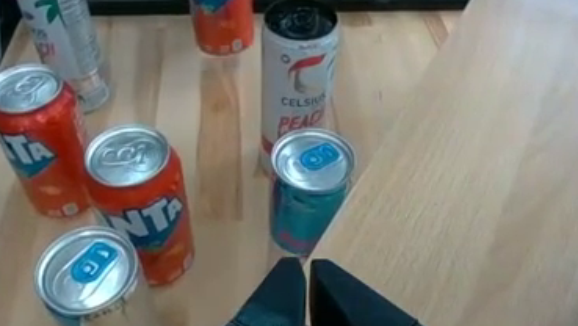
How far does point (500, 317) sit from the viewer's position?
23.3 centimetres

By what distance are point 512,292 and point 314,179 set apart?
123 mm

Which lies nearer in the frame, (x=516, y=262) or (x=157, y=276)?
(x=516, y=262)

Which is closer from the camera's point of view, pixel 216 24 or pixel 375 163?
pixel 375 163

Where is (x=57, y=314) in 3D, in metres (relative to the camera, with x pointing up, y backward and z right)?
(-0.074, -0.239, -0.113)

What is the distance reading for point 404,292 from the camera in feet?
0.786

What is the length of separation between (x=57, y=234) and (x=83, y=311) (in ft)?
0.683

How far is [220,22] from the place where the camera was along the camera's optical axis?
0.562 metres

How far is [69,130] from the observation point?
0.379 meters

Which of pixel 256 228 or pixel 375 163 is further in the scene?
pixel 256 228

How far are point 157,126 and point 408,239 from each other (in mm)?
331

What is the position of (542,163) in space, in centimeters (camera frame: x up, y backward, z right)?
(-0.1, -30.2, 14.7)

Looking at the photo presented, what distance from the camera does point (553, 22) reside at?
0.410 m

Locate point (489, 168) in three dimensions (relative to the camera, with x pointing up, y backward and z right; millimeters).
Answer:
(-3, -298, 115)

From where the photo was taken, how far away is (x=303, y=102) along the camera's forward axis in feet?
1.313

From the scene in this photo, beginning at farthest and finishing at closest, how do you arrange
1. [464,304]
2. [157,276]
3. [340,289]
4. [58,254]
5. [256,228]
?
[256,228]
[157,276]
[58,254]
[464,304]
[340,289]

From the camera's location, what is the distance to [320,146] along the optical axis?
321mm

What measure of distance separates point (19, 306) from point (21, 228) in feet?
0.253

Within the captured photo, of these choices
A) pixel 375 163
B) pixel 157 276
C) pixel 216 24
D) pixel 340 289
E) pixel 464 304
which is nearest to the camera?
pixel 340 289

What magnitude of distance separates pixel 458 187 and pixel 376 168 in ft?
0.150

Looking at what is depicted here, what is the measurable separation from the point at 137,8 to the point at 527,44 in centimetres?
47.3

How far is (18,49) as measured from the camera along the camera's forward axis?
0.593 m

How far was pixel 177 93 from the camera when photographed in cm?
55.5
